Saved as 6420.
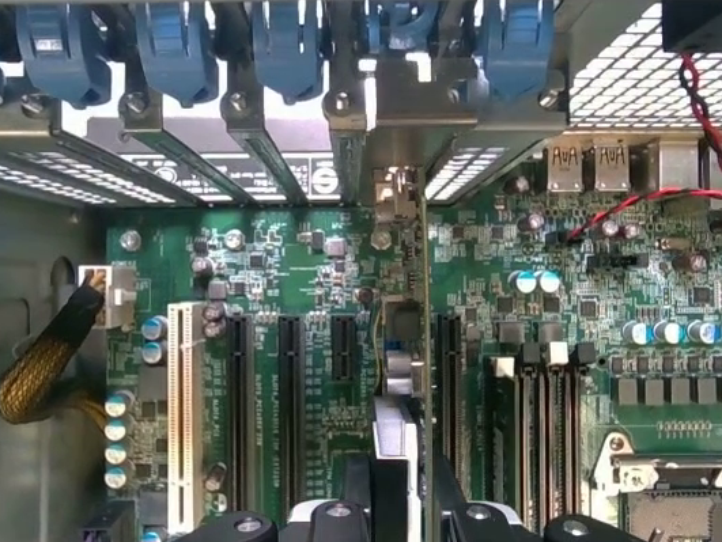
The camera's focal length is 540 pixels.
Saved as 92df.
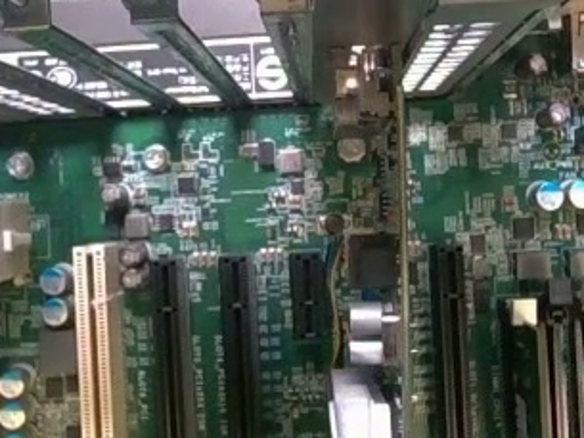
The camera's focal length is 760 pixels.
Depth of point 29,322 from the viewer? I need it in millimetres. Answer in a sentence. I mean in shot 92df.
The distance from the camera to point 29,322 is 231 millimeters.
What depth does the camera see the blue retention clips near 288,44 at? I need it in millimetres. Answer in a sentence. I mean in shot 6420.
Along the camera's viewing axis, the blue retention clips near 288,44 is 91 millimeters out.
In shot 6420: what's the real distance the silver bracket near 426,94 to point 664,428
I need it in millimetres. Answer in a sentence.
The actual distance between the silver bracket near 426,94 and point 664,428 is close to 184 millimeters.
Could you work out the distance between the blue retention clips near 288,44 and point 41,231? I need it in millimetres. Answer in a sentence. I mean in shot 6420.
Measured in 3D, the distance from the blue retention clips near 288,44 to point 41,231 is 136 millimeters.
